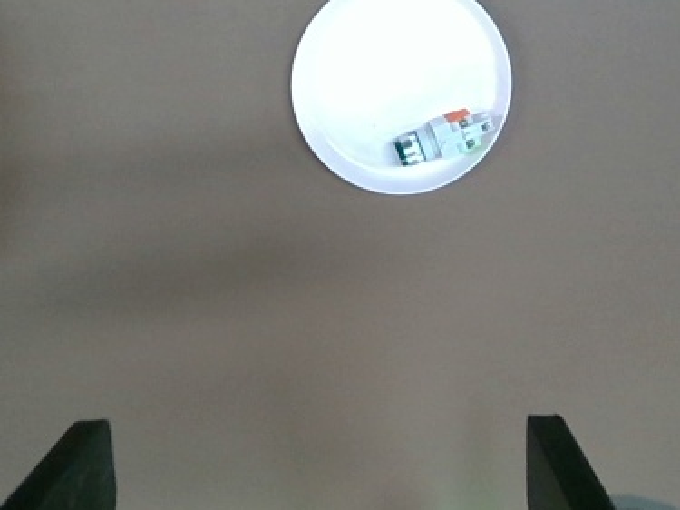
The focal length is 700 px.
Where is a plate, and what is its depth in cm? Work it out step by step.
Location: (401, 53)
Edges: (292, 83), (510, 83)
Size in the image = 510 - 292 = 218 px
Physical size ≈ 18.4 cm
Distance from the camera = focal length * physical size / size in the image = 700 * 18.4 / 218 = 59.1 cm
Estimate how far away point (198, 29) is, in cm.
59.2
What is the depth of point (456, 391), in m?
0.666
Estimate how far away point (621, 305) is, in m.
0.650
